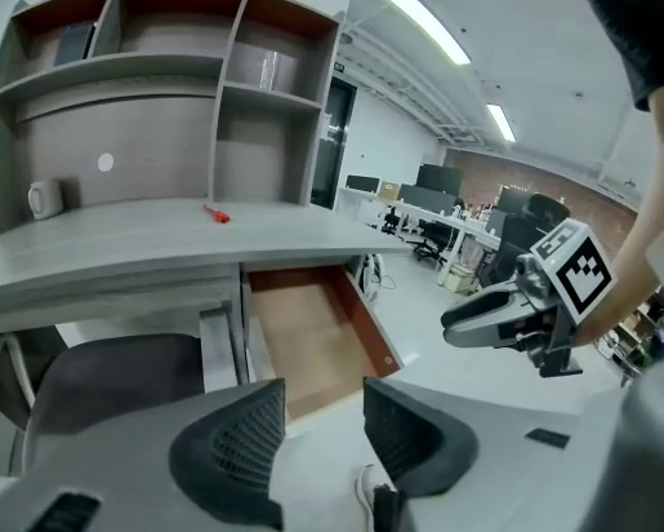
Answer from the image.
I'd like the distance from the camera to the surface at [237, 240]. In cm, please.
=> About 20.5 centimetres
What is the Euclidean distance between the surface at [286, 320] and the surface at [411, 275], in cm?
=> About 222.5 centimetres
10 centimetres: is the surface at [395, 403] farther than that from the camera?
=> No
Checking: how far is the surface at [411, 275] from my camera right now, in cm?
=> About 226.3 centimetres
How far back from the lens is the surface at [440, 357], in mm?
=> About 1116 millimetres
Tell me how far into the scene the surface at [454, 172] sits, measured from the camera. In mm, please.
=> About 2005 millimetres
